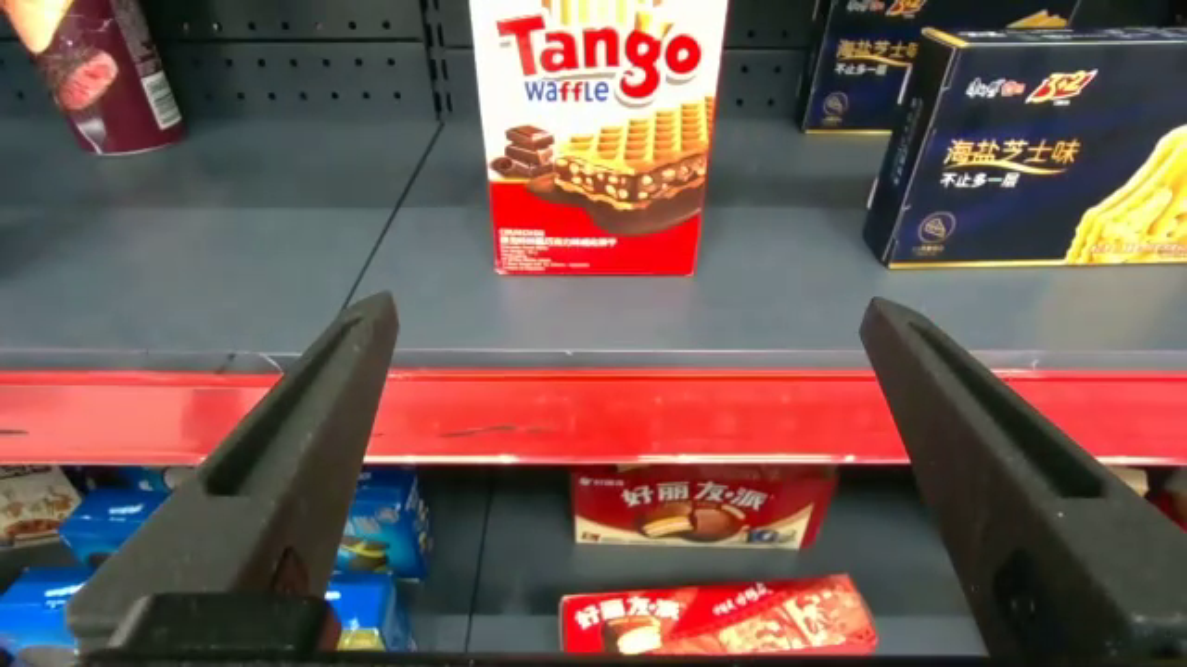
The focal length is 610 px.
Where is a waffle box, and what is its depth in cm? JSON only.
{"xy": [599, 67], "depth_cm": 23.5}
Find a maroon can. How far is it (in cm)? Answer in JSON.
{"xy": [84, 36], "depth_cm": 37.1}
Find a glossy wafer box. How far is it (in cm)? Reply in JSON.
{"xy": [677, 506], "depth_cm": 58.5}
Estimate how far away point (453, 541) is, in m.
0.62
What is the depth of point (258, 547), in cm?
6.7
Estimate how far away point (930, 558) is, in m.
0.60
